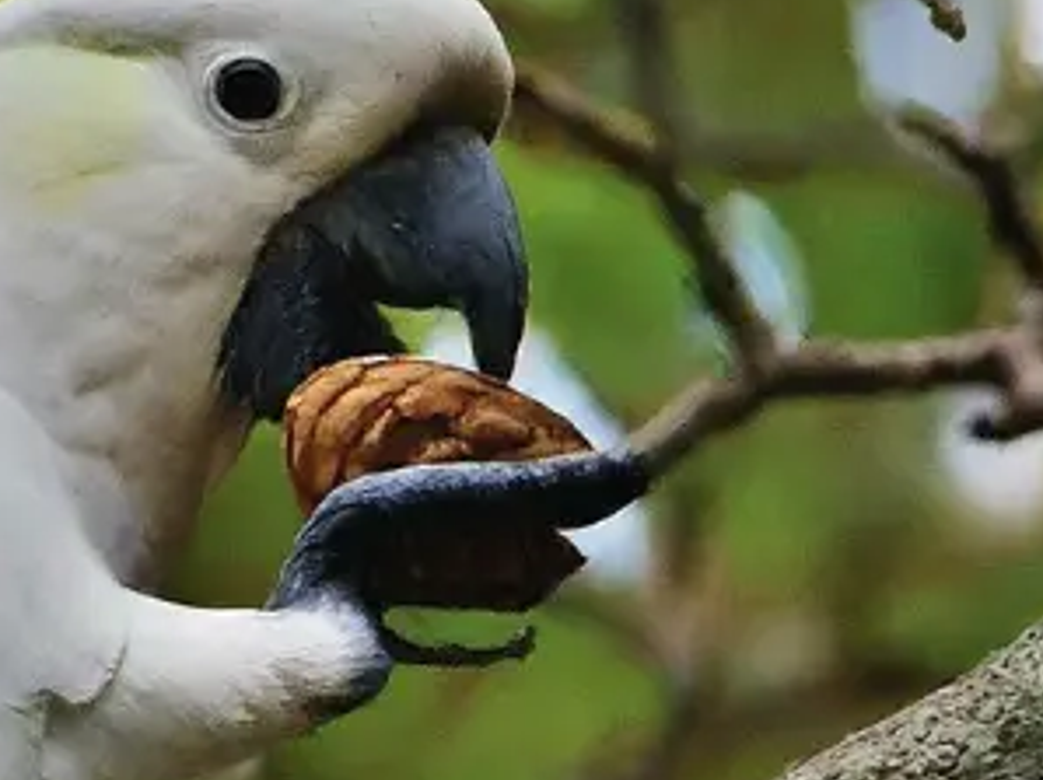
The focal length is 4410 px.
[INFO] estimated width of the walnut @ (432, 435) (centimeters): 3.3
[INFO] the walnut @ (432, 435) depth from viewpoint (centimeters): 58.0
